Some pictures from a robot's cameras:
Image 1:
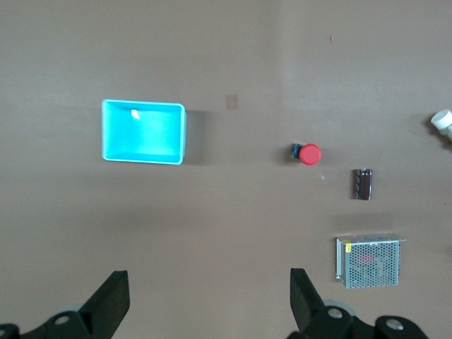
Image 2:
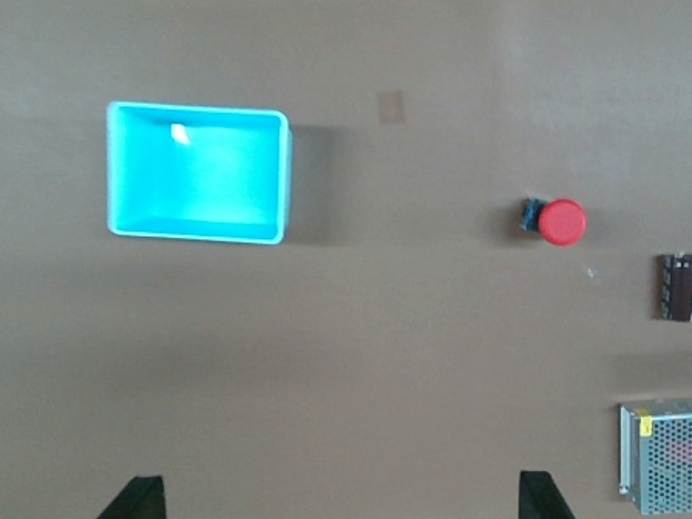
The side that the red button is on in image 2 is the right.
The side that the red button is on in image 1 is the right.
